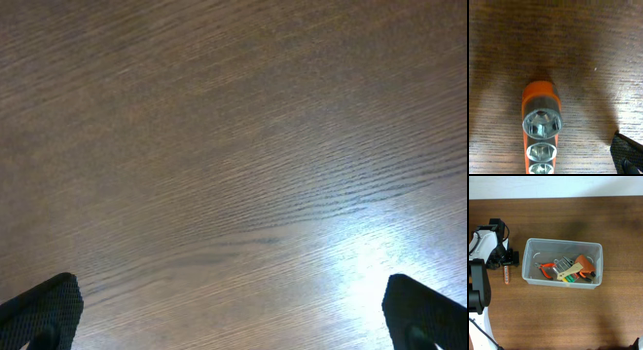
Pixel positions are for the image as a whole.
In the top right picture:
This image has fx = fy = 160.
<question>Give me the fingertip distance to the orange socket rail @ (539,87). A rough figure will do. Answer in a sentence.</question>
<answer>The gap between the jaw tips and the orange socket rail @ (539,87) is about 0.04 m.</answer>
